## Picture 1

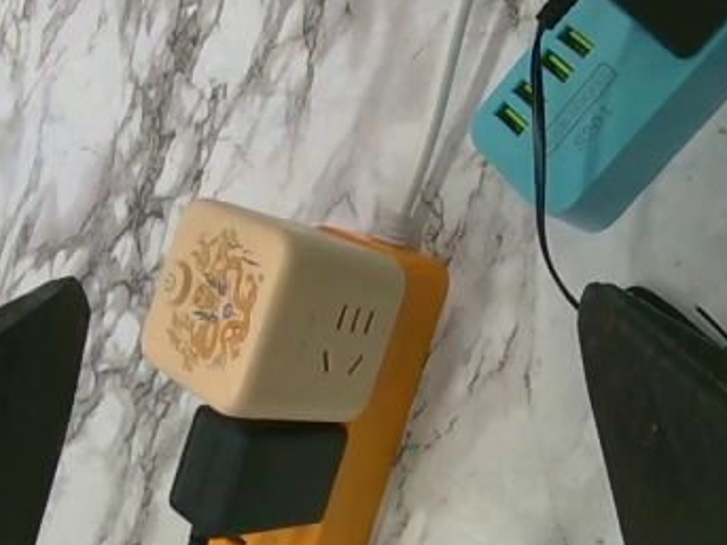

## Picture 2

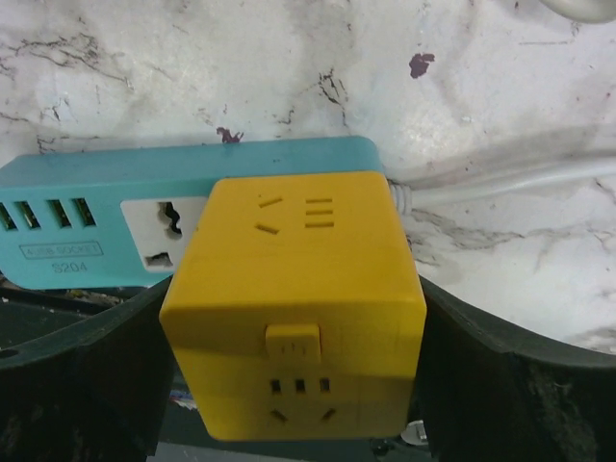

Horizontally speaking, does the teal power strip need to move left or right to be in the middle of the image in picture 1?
left
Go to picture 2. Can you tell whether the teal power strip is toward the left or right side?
left
